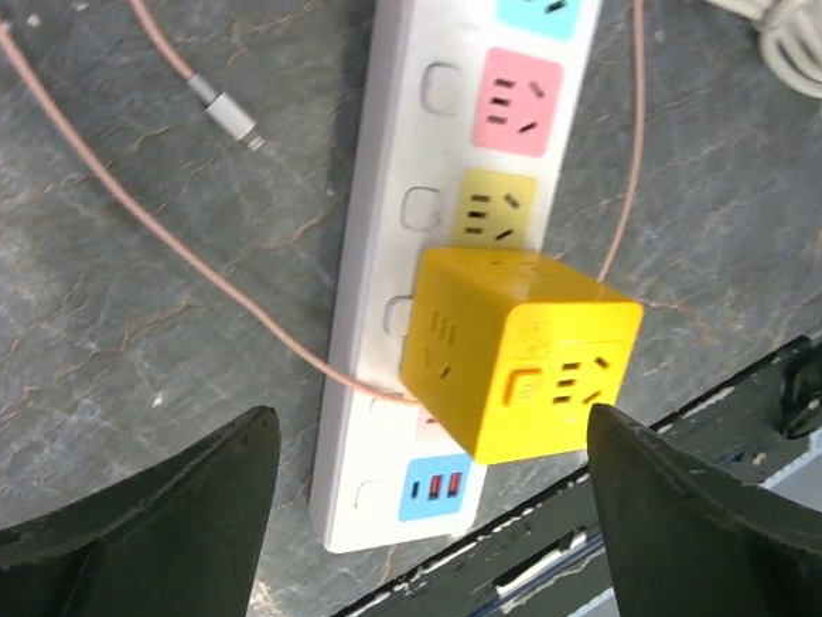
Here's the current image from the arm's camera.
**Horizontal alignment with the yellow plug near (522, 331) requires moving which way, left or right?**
Right

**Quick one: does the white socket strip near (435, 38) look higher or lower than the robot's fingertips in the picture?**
Higher

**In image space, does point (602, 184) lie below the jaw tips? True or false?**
False

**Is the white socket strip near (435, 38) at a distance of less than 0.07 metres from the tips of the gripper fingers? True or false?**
False

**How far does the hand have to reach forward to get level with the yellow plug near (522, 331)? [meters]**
Roughly 0.042 metres

